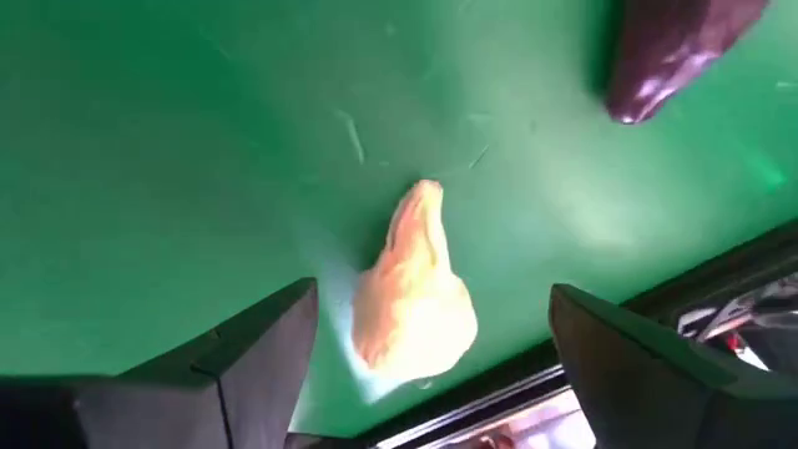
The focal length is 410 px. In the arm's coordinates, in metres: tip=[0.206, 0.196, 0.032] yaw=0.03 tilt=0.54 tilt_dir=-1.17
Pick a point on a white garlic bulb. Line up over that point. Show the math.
White garlic bulb: at (412, 293)
Going straight down, the gripper lands at: (422, 239)
Offset right in the picture ≈ -0.006 m
Offset up in the picture ≈ -0.011 m
Picture right, in the arm's axes = (cos(yaw), sin(yaw)) = (cos(0.03), sin(0.03)) = (1.000, 0.030)
Picture up, in the arm's axes = (-sin(yaw), cos(yaw)) = (-0.030, 1.000)
Move = offset right · picture right + offset up · picture up = -0.006 · (1.000, 0.030) + (-0.011) · (-0.030, 1.000) = (-0.006, -0.011) m
Goal = tip + move = (0.206, 0.196) + (-0.006, -0.011) = (0.200, 0.185) m
Distance to move = √((-0.006)² + (-0.011)²) = 0.013 m
Lined up already (within 0.02 m)? 0.013 < 0.02, so yes
